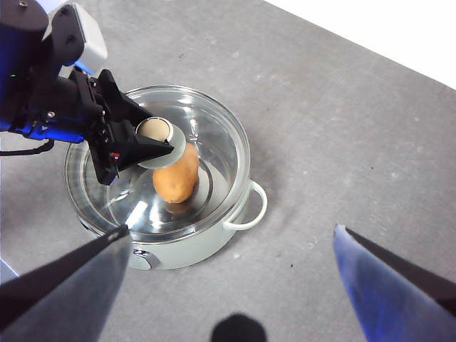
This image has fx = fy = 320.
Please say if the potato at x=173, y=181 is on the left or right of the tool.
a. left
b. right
a. left

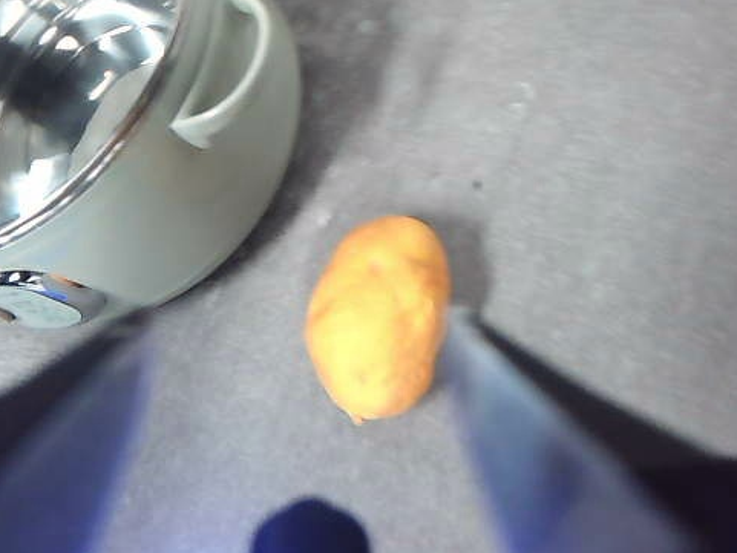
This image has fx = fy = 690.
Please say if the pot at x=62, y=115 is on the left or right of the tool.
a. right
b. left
b. left

